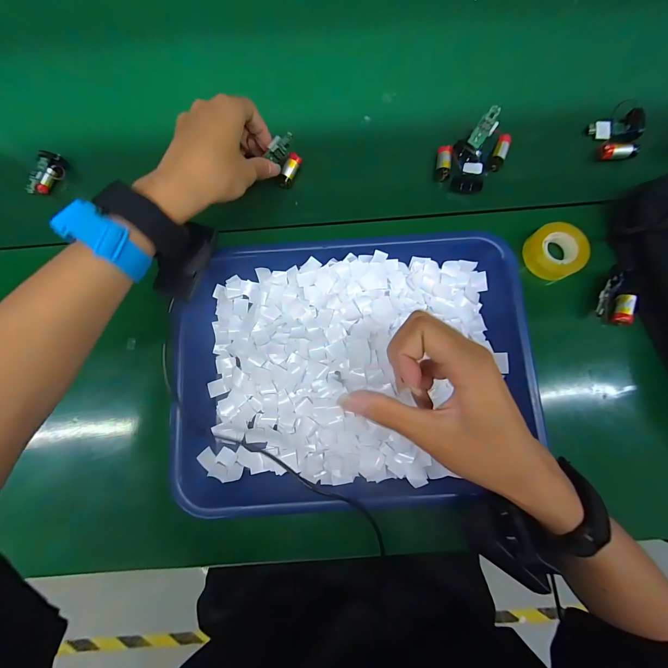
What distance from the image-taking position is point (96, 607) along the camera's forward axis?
0.963 metres

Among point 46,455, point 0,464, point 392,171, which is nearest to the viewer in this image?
point 0,464

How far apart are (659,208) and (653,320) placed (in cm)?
11.4

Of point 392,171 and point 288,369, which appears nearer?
point 288,369

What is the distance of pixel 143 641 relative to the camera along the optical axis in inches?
38.41

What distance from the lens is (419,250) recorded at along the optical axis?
315 millimetres

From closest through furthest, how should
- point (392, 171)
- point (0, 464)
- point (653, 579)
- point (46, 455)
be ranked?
1. point (0, 464)
2. point (653, 579)
3. point (46, 455)
4. point (392, 171)

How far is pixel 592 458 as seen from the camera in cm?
32.6

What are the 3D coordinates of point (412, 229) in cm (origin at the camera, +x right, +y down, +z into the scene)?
(11.0, -14.6, 42.7)

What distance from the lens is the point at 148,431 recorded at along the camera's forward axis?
329 mm

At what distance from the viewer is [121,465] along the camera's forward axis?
1.034 ft

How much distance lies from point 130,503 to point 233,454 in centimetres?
11.6

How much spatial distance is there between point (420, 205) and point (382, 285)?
0.590 ft

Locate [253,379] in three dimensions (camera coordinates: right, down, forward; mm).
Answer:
(-82, 47, 311)

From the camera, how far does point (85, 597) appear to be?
0.952 m

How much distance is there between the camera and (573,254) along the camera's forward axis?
319 millimetres

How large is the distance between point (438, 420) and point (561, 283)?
276 mm

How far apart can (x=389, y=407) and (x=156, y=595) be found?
1.370 m

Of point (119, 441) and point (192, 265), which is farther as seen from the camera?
point (119, 441)

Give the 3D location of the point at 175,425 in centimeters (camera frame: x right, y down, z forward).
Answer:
(-14.5, 8.4, 28.1)

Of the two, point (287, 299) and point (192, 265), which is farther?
point (287, 299)

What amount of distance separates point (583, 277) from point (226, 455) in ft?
1.376

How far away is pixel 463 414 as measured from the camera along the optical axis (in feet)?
0.589
